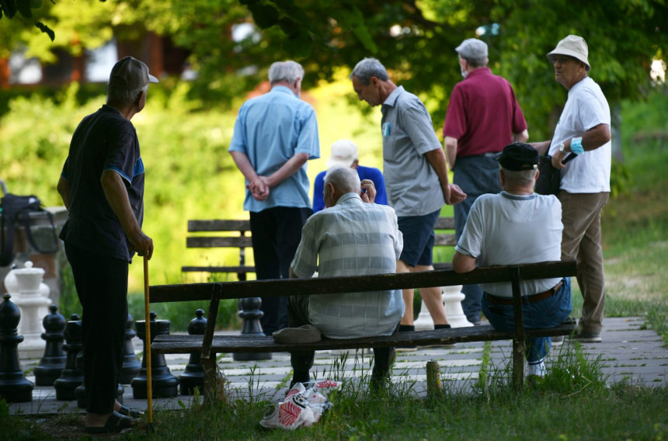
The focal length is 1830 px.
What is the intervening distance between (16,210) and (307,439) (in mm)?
10559

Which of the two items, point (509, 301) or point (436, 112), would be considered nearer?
point (509, 301)

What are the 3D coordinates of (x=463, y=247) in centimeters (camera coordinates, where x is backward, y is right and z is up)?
(-1009, 71, -15)

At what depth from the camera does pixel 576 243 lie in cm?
1326

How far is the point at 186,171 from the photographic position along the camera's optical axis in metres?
44.3

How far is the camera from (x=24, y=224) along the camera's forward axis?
18.8m

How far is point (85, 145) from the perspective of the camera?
9422 mm

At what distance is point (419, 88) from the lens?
109 feet

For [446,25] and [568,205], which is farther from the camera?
[446,25]

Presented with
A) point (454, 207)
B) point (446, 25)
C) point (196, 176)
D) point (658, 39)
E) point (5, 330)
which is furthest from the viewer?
point (196, 176)

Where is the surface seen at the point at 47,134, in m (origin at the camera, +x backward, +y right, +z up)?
(-45.75, -7.16, 2.15)

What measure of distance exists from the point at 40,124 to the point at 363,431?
38331mm

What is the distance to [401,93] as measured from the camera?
1348 cm

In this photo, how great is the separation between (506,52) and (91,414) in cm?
1783

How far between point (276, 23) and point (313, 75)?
22.4 m

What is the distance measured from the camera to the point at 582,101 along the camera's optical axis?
12953mm

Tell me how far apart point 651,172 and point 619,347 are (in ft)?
102

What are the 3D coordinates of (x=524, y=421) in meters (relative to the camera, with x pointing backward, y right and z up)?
(-8.63, 0.90, -0.95)

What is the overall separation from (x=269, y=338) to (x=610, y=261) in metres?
15.7

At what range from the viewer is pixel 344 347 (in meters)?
9.74

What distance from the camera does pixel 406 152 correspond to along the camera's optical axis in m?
13.6

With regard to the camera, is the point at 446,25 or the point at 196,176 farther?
the point at 196,176

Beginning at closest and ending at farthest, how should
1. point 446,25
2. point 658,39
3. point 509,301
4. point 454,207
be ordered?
1. point 509,301
2. point 454,207
3. point 658,39
4. point 446,25
